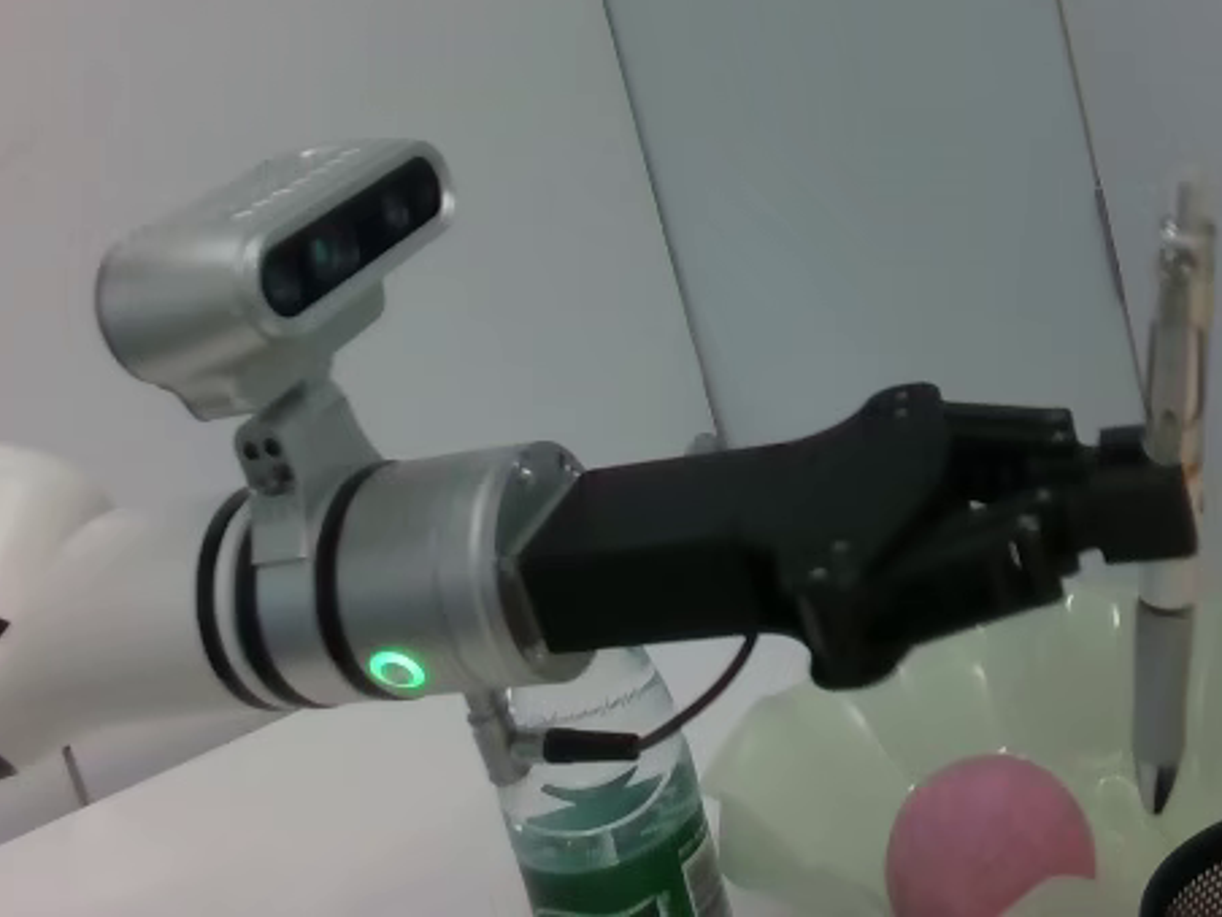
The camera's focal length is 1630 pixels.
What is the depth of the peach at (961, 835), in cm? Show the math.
Real size ≈ 6.3 cm
Edge pixels: (890, 835), (1093, 835)
Size in the image = 1093 - 890 = 203 px
Distance from the camera = focal length × real size / size in the image = 1630 × 6.3 / 203 = 50.6 cm
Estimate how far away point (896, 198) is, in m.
0.772
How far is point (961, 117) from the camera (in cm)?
70.7
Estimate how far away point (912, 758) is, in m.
0.631
